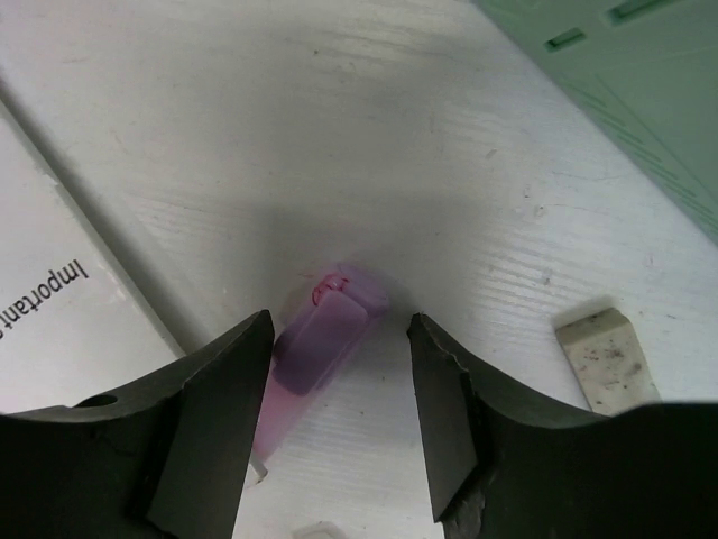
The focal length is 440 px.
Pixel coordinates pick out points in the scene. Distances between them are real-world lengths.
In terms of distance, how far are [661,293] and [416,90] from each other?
0.097m

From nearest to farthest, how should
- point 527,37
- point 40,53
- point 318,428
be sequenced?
point 527,37 < point 40,53 < point 318,428

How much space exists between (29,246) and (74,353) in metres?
0.042

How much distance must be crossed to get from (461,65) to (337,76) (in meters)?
0.034

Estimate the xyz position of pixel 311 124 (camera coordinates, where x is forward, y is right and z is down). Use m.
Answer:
(0.128, -0.014, -0.044)

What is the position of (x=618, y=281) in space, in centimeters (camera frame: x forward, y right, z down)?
(13.5, 8.0, 0.2)

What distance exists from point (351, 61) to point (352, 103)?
0.011 m

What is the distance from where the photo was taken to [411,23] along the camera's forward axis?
0.381 ft

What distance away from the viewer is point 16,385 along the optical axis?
169mm

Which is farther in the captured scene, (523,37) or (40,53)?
(40,53)

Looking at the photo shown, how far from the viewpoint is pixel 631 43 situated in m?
0.070

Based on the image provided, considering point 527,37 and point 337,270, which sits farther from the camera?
point 337,270

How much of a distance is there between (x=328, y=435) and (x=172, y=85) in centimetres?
13.1

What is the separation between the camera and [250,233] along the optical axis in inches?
5.59

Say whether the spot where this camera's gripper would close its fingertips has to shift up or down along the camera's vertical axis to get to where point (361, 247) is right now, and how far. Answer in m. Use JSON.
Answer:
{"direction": "up", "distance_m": 0.026}

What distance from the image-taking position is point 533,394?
0.084m

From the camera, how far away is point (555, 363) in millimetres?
147

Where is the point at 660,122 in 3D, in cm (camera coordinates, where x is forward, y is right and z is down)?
(8.7, 6.1, -3.1)

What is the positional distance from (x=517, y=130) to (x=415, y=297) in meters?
0.058

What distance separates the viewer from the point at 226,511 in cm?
10.4

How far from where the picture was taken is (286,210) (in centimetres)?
13.8

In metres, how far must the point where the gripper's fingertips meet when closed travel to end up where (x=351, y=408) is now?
0.035

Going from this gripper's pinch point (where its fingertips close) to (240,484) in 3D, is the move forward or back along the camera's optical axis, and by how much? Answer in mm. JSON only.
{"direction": "back", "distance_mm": 33}

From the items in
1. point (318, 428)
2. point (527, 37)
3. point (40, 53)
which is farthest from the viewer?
point (318, 428)

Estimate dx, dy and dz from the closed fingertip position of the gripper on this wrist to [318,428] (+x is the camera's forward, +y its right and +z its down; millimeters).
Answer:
(18, -9, 42)

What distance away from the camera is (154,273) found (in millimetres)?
151
